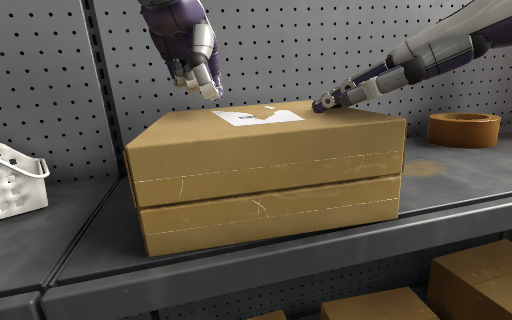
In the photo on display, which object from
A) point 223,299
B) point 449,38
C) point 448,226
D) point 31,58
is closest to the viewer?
point 449,38

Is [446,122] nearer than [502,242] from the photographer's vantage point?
Yes

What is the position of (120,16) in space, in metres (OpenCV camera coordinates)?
(-0.206, -0.218, 0.422)

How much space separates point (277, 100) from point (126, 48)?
0.861 ft

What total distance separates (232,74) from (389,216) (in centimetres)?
33.9

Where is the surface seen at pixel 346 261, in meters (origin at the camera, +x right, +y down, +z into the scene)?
(0.085, 0.095, 0.261)

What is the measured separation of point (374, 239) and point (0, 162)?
0.411 meters

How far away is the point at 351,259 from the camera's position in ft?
0.858

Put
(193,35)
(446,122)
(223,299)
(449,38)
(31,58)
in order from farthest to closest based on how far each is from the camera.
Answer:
(223,299) > (446,122) > (31,58) > (193,35) > (449,38)

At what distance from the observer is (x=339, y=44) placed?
511mm

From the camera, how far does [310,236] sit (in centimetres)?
26.9

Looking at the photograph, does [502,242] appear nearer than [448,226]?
No

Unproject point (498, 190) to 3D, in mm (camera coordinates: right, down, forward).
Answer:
(281, 35, 322)

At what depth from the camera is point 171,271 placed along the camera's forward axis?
0.738ft

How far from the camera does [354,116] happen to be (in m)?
0.276

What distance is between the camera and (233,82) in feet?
1.594

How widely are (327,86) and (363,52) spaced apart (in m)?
0.093

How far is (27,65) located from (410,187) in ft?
1.848

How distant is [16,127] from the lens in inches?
16.90

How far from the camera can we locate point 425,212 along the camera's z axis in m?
0.295

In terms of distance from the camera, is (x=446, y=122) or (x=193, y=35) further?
(x=446, y=122)

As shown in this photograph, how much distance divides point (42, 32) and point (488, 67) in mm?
836

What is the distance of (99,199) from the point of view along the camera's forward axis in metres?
0.380
